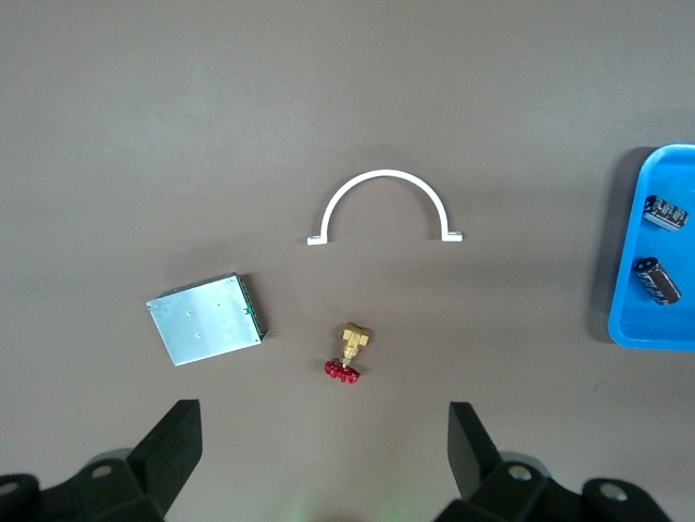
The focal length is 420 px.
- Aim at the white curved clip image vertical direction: up
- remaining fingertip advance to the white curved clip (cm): 38.4
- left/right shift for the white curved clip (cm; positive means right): 13.4
